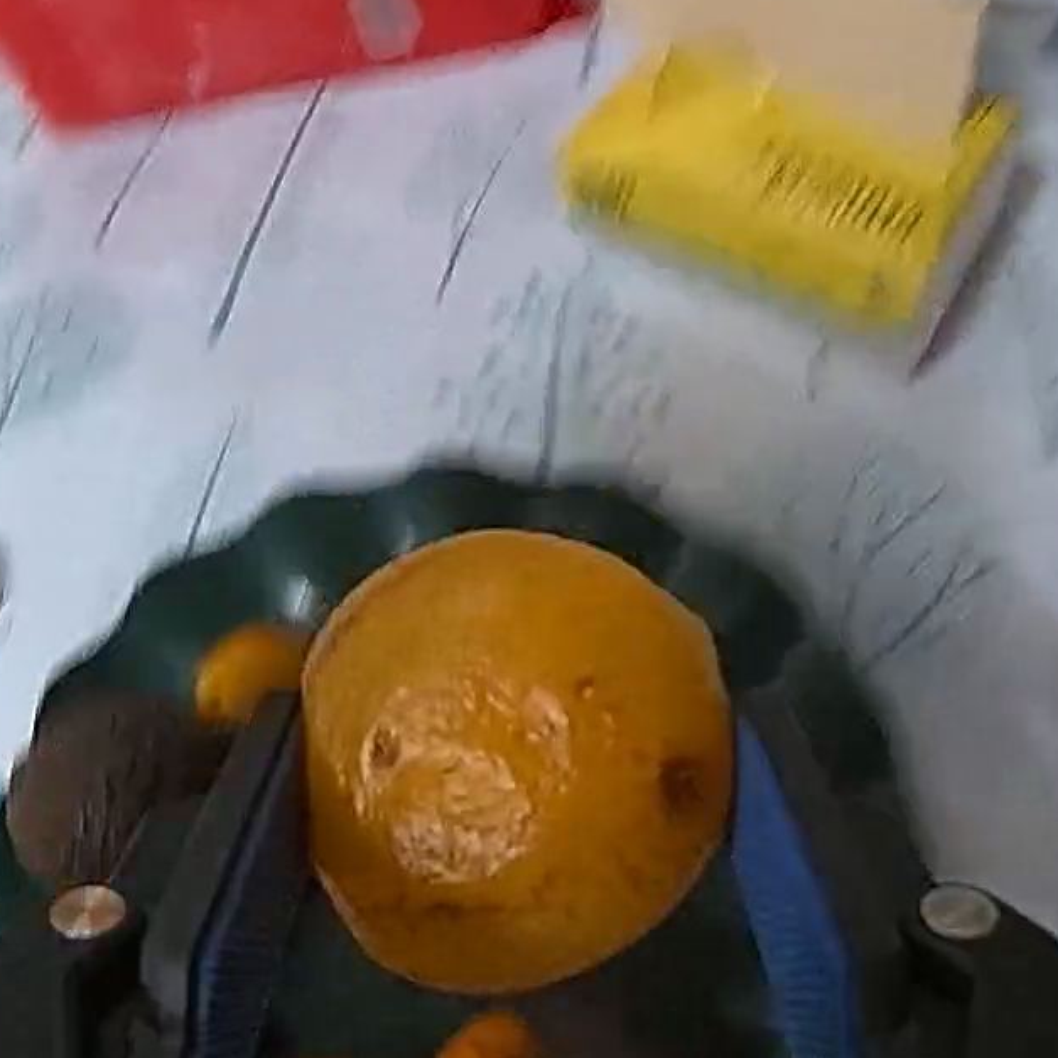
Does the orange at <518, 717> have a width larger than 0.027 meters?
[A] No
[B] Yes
[B]
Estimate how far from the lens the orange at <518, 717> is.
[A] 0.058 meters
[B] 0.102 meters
[B]
